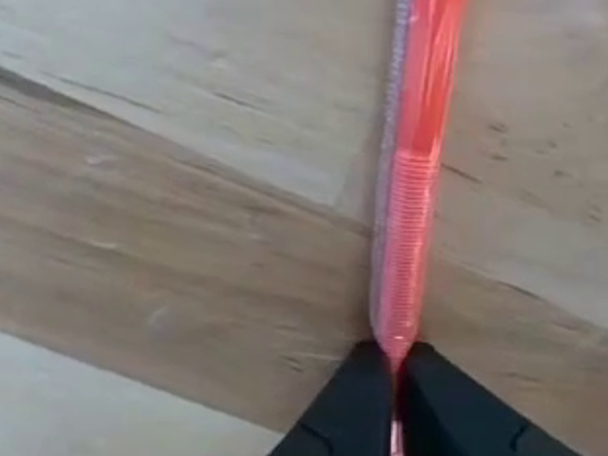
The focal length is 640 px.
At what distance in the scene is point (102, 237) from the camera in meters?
0.104

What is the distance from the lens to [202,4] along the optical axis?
9.0cm

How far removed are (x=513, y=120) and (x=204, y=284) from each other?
5.4cm

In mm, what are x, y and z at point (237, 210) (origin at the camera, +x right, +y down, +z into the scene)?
(-10, -3, 99)

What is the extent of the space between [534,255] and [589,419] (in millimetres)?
33

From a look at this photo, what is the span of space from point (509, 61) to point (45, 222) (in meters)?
0.075

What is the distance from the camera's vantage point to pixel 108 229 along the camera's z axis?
0.103 meters

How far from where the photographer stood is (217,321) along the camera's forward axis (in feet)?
0.350

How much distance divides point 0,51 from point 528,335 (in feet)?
0.300

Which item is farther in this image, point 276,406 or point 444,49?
point 276,406

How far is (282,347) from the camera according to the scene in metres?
0.107

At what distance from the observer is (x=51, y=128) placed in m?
0.098

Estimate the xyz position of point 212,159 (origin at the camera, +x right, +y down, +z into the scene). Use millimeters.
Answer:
(-14, -10, 97)

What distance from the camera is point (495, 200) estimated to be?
94 mm

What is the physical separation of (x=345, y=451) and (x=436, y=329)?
40 millimetres

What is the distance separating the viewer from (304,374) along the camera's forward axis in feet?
0.356

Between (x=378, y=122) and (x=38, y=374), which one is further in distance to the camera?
(x=38, y=374)

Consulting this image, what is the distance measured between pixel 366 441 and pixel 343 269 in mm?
36

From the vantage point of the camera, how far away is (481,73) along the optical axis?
0.088m

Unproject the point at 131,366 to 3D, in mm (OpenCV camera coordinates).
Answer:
(-30, 24, 112)

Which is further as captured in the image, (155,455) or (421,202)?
(155,455)
